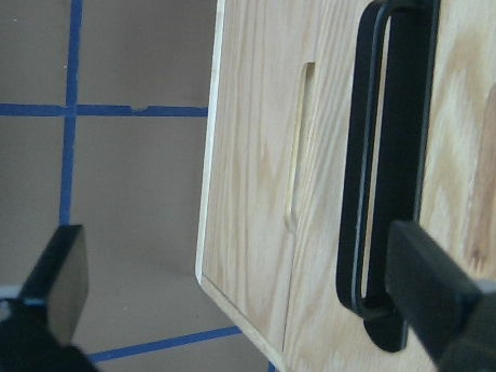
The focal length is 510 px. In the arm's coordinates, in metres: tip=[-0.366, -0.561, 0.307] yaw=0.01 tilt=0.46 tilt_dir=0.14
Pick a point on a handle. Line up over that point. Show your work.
Handle: at (412, 8)
Where the gripper would land: (64, 116)
Gap right in the picture ≈ 0.137 m
Gap up in the picture ≈ 0.078 m
Picture right, in the arm's axes = (cos(yaw), sin(yaw)) = (cos(0.01), sin(0.01)) = (1.000, 0.010)
Picture up, in the arm's axes = (-sin(yaw), cos(yaw)) = (-0.010, 1.000)
Move = gap right × picture right + gap up × picture up = 0.137 × (1.000, 0.010) + 0.078 × (-0.010, 1.000) = (0.136, 0.079) m
Goal = tip + move = (-0.366, -0.561) + (0.136, 0.079) = (-0.230, -0.482) m
Distance to move = √(0.136² + 0.079²) = 0.157 m
Already lined up (within 0.02 m)? 0.157 ≥ 0.02, so no
